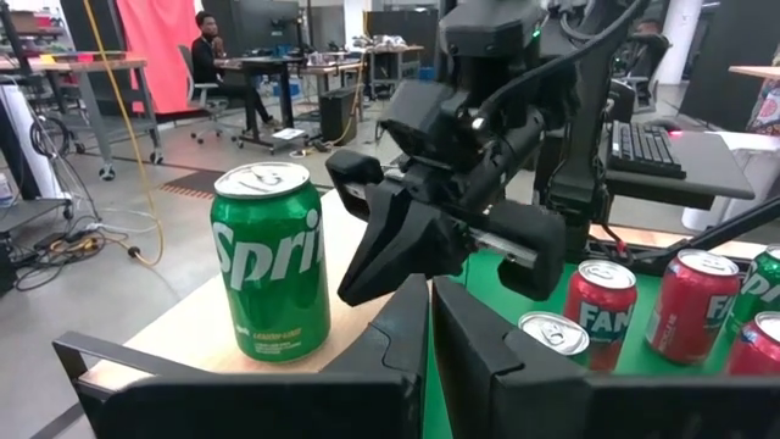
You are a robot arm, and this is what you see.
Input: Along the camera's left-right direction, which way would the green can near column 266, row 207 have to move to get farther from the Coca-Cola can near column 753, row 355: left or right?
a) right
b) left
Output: b
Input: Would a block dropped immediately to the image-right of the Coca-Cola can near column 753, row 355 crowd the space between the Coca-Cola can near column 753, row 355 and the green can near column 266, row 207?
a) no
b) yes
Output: a
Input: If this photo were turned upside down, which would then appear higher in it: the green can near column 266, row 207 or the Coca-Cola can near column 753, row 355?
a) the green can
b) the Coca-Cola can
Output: b
